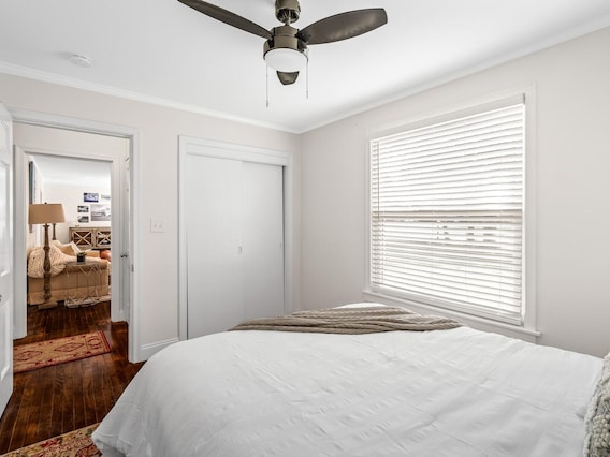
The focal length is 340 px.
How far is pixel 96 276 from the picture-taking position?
572 cm

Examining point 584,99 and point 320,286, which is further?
point 320,286

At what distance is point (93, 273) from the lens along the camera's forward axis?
5.67 m

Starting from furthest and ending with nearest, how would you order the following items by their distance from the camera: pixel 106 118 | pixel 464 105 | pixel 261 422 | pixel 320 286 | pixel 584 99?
pixel 320 286 → pixel 106 118 → pixel 464 105 → pixel 584 99 → pixel 261 422

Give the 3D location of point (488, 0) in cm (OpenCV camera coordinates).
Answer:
(97, -120, 175)

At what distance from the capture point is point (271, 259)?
4.23m

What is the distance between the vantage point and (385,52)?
2305 millimetres

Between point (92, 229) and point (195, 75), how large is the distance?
8.38 metres

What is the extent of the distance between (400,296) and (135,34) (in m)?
2.82

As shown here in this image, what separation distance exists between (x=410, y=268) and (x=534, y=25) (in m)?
1.95

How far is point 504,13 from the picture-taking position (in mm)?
1858

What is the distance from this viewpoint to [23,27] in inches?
83.0

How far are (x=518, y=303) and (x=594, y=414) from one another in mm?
1609

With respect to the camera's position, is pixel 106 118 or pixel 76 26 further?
pixel 106 118

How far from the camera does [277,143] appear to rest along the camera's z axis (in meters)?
4.15

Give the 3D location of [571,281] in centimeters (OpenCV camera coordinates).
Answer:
(164, 33, 202)

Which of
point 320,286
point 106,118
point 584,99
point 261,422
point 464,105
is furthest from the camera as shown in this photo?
point 320,286

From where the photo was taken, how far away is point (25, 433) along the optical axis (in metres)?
2.18

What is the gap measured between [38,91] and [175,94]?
3.31ft

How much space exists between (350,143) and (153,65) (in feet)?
6.36

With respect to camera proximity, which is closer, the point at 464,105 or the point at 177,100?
the point at 464,105

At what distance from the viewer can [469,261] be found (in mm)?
2579

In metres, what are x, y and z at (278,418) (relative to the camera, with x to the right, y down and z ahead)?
(-0.08, 0.60, 1.08)
